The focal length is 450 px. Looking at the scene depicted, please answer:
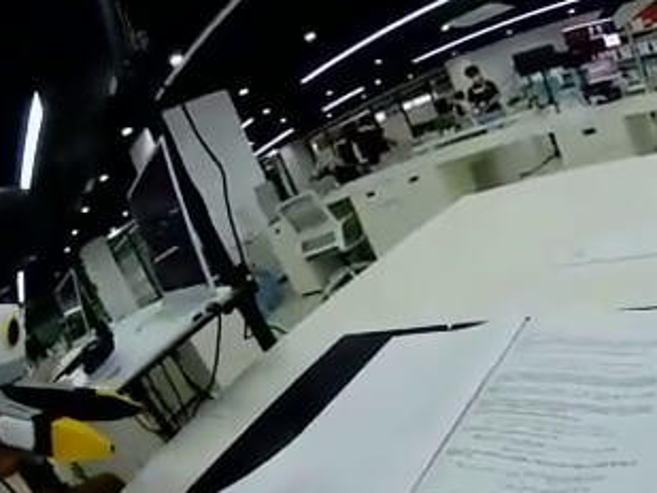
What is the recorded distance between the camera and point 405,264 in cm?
83.1

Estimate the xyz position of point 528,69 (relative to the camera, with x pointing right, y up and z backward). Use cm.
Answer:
(236.7, 241.6, -511.2)

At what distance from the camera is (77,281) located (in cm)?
138.7

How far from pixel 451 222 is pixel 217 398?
642mm

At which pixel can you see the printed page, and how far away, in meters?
[568, 436], 0.232 meters

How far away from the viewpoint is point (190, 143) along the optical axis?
469.0 centimetres

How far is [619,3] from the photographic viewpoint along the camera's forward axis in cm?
495.0

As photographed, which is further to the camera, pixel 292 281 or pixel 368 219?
pixel 292 281

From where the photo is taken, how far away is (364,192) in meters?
3.133

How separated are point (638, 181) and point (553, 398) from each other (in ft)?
2.074

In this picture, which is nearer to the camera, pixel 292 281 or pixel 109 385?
pixel 109 385

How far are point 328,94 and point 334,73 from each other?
0.995 ft

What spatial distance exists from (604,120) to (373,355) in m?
2.115

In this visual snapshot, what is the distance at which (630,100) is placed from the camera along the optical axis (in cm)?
235.3

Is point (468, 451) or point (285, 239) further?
point (285, 239)

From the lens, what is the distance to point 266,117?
18.960 ft

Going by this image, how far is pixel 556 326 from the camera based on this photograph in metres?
0.362

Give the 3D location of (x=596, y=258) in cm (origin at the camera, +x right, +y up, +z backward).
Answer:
(31.8, -0.4, -47.3)
